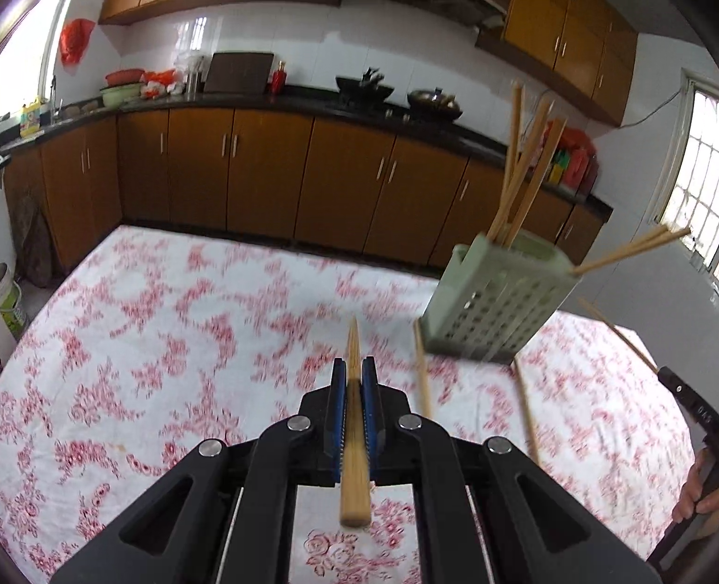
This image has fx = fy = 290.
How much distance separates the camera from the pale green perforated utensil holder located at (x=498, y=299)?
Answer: 24.7 cm
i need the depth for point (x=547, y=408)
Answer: 26.9 cm
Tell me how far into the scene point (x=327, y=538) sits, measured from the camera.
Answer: 13.8 cm
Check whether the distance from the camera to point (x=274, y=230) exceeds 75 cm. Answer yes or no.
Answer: yes
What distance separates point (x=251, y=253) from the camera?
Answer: 34.7 cm
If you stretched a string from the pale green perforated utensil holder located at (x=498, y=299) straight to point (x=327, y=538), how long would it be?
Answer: 24.3 cm
